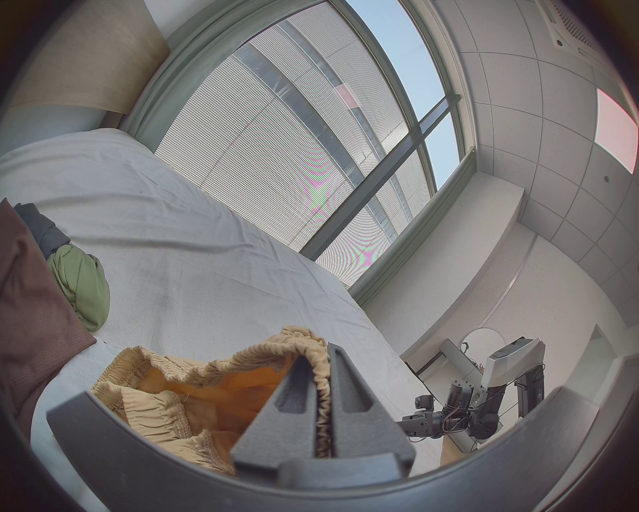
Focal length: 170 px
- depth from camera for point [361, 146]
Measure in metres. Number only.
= 1.279
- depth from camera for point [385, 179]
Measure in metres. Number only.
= 1.402
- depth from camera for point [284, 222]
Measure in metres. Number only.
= 1.345
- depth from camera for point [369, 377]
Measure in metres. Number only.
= 0.534
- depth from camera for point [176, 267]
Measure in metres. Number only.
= 0.317
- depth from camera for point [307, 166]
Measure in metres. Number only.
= 1.176
